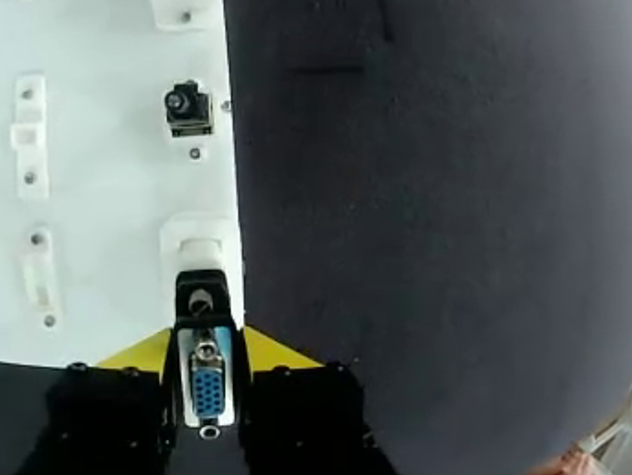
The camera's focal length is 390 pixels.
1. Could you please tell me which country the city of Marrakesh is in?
Morocco
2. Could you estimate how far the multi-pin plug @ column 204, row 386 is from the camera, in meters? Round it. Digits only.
0.10
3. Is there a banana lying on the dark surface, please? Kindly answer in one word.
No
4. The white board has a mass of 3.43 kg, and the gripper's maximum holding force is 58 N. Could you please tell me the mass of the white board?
The white board has a mass of 3.43 kg.
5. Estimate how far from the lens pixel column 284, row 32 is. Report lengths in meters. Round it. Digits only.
0.17
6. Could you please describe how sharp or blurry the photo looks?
The photo is somewhat soft and low in resolution, though the main objects are still recognisable.
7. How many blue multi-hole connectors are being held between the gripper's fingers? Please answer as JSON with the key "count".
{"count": 1}
